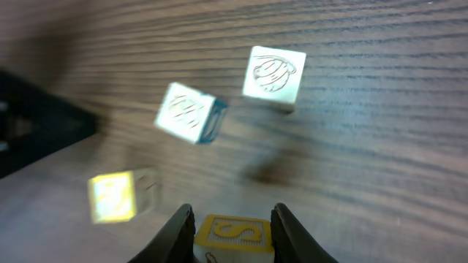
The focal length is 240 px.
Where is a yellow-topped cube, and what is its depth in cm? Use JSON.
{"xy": [232, 237], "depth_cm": 8.4}
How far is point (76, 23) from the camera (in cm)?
20.4
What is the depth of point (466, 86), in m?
0.134
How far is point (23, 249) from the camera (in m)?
0.210
